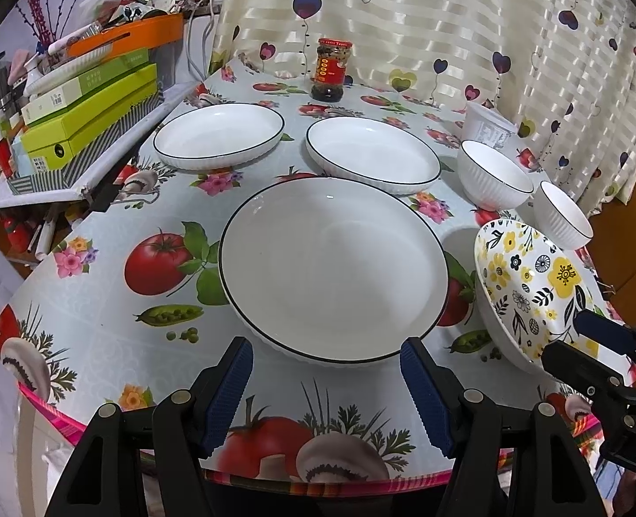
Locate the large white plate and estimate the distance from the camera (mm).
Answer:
(333,269), 216 mm

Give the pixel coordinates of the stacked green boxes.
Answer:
(91, 116)

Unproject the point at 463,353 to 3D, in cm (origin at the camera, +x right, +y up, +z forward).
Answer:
(11.7, -7.5, 18.7)

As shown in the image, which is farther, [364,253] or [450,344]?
[364,253]

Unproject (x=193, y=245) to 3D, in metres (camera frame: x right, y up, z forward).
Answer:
(-0.110, 0.012, 0.224)

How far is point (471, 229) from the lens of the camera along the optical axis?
0.286 metres

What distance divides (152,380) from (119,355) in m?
0.035

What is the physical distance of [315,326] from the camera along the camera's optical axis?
184 millimetres

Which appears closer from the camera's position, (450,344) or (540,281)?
(450,344)

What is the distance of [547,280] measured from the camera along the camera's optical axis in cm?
22.4

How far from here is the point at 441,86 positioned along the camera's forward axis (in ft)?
1.859

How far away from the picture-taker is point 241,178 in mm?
290

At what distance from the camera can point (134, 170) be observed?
11.33 inches

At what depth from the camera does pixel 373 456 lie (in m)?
0.133

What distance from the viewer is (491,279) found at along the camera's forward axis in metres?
0.228

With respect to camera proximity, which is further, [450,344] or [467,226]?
[467,226]

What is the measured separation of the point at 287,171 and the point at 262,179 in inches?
1.30

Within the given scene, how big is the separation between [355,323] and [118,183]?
0.326 metres

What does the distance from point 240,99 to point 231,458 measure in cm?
55.5

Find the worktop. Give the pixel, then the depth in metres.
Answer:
[104,320], 0.166 metres
